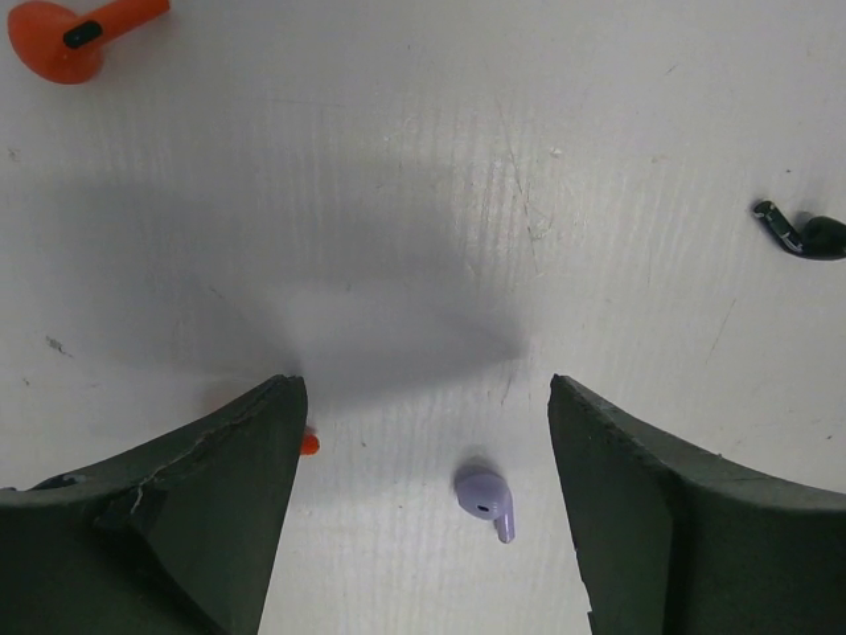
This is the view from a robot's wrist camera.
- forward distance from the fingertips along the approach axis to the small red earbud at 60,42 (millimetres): 29
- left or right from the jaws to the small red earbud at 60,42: left
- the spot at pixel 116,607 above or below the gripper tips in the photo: below
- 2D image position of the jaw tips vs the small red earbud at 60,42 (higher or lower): lower
